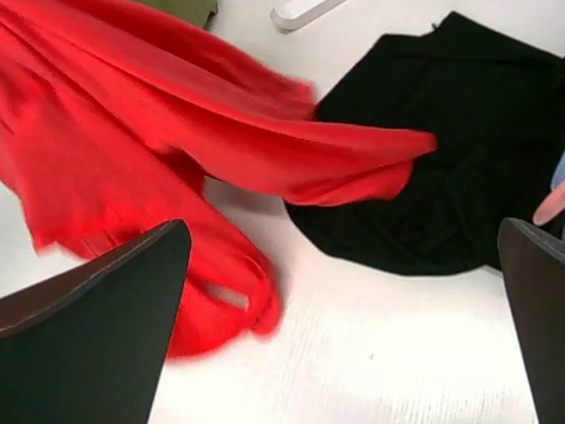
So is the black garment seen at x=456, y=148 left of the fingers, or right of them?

right

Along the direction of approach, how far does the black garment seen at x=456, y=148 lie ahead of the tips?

about 286 mm

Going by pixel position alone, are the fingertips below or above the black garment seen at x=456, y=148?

below

